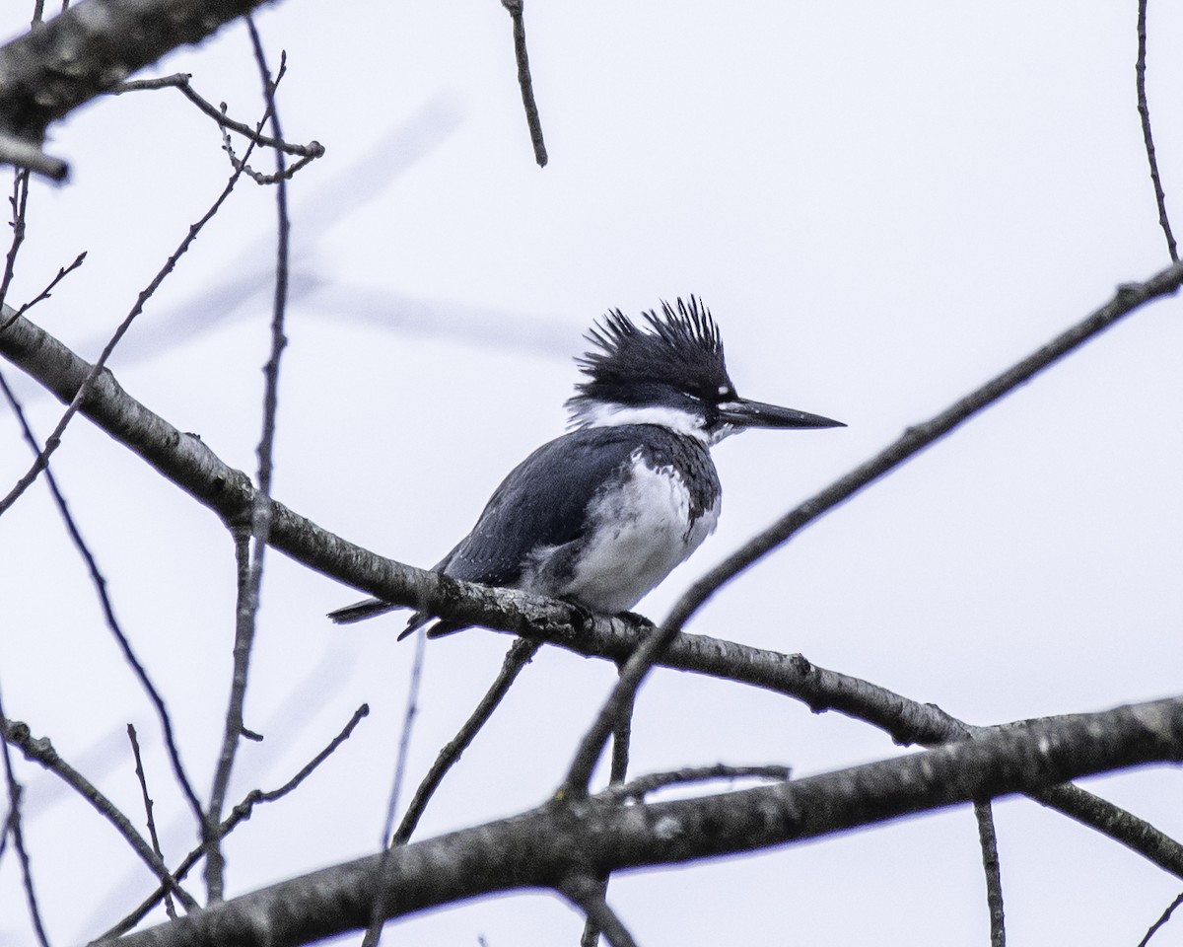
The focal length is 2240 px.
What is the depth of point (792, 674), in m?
0.817
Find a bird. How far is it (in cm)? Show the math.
Pixel: (613, 473)
Opposite edges: (432, 637), (723, 356)
Size in pixels = sqrt((723 - 432)^2 + (637 - 356)^2) = 405 px
Real size ≈ 18.0 cm
Distance = focal length * real size / size in pixels = 2240 * 18.0 / 405 = 99.6 cm
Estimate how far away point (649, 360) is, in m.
1.128
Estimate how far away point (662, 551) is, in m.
0.969
